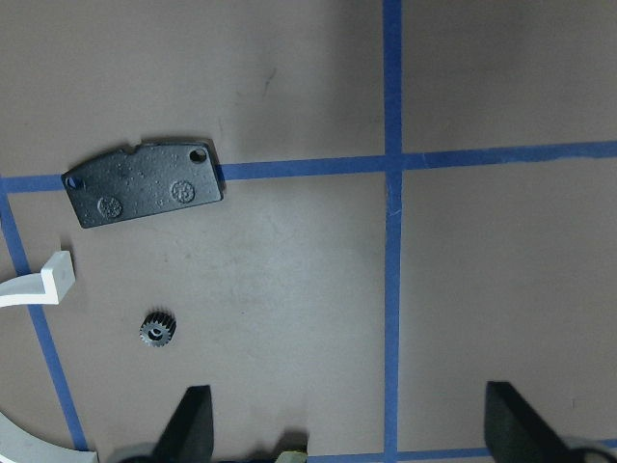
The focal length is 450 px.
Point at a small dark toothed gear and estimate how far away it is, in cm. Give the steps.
Position in the image: (157, 330)
Endpoints: (150, 344), (166, 312)
Apparent size = √((166 - 150)² + (344 - 312)²) = 36 px
Actual size ≈ 2.4 cm
Distance from the camera = focal length · actual size / apparent size = 450 · 2.4 / 36 = 30.0 cm
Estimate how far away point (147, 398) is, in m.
0.333
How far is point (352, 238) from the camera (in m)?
0.287
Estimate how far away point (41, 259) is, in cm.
28.9
